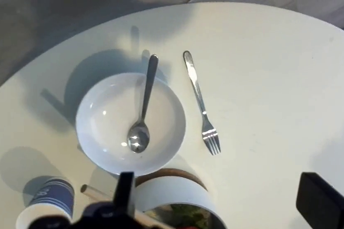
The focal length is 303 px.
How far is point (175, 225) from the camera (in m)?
0.586
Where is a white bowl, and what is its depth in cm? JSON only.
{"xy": [106, 120], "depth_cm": 51.6}
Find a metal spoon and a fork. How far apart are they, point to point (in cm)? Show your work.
Metal spoon: pixel (145, 97), depth ≈ 47.3 cm
Fork: pixel (200, 99), depth ≈ 53.3 cm
Difference in the image plane ≈ 9.3 cm
Depth difference = 53.3 - 47.3 = 6.0 cm
Total distance = sqrt(difference in the image plane^2 + depth difference^2) = sqrt(9.3^2 + 6.0^2) = 11.1 cm
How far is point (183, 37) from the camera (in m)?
0.492
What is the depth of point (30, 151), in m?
0.540
